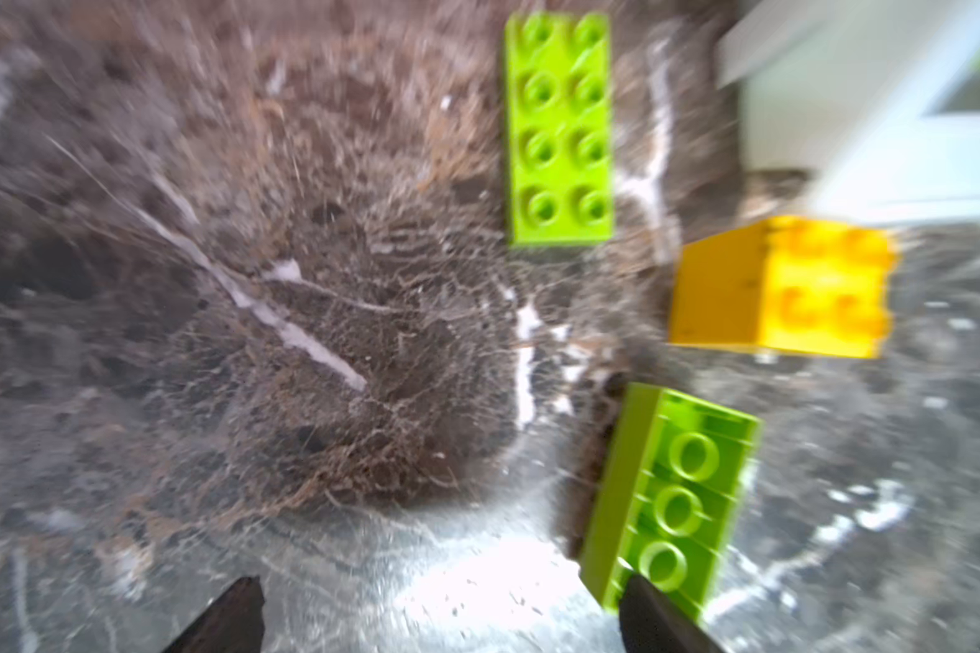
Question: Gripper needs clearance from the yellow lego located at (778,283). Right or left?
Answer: Left

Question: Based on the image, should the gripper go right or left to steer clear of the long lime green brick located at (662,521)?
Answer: Left

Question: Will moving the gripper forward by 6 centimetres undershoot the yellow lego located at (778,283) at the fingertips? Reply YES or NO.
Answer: NO

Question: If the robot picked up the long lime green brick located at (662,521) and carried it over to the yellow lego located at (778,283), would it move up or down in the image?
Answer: Up

